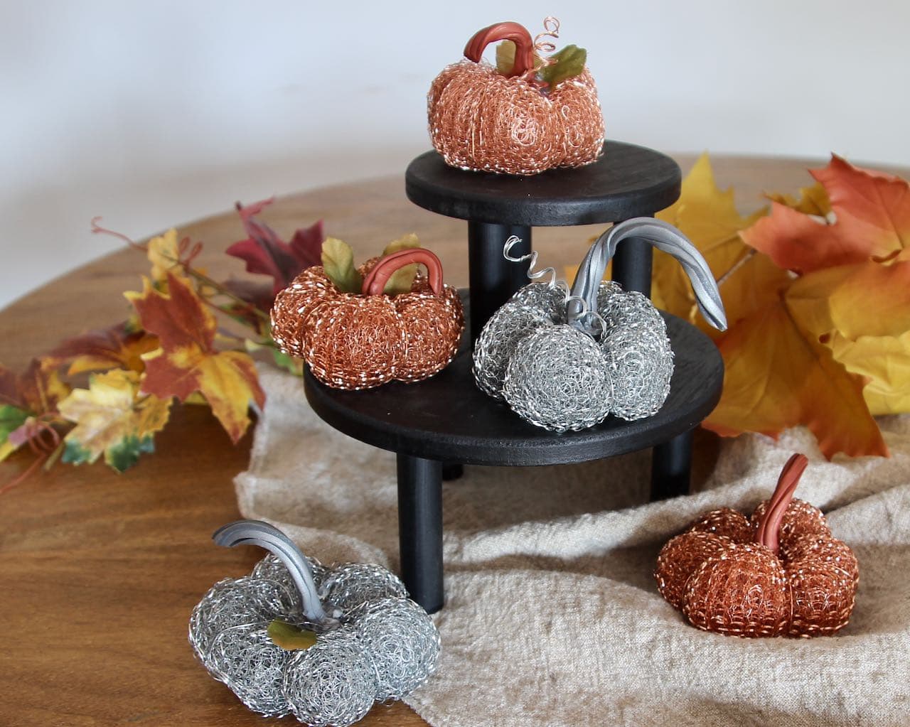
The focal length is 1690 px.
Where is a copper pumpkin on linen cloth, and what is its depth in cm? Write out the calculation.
Pixel: (762, 568)
Endpoints: (654, 572), (858, 565)
Apparent size = sqrt((858 - 654)^2 + (572 - 565)^2) = 204 px
Physical size: about 9.7 cm
Depth = focal length * physical size / apparent size = 1690 * 9.7 / 204 = 80.4 cm
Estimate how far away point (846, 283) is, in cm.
88.1
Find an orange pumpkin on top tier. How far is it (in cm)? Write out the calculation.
Pixel: (515, 110)
Endpoints: (429, 103), (603, 116)
Apparent size = sqrt((603 - 429)^2 + (116 - 103)^2) = 174 px
Physical size: about 8.4 cm
Depth = focal length * physical size / apparent size = 1690 * 8.4 / 174 = 81.6 cm
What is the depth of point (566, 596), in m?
0.827
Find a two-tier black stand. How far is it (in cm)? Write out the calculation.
Pixel: (493, 280)
Endpoints: (402, 575), (639, 149)
Apparent size = sqrt((639 - 402)^2 + (575 - 149)^2) = 487 px
Physical size: about 23.3 cm
Depth = focal length * physical size / apparent size = 1690 * 23.3 / 487 = 80.9 cm
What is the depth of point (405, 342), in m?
0.794
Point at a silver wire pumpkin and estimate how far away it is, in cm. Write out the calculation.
Pixel: (589, 340)
Endpoints: (493, 396), (707, 265)
Apparent size = sqrt((707 - 493)^2 + (396 - 265)^2) = 251 px
Physical size: about 11.4 cm
Depth = focal length * physical size / apparent size = 1690 * 11.4 / 251 = 76.8 cm
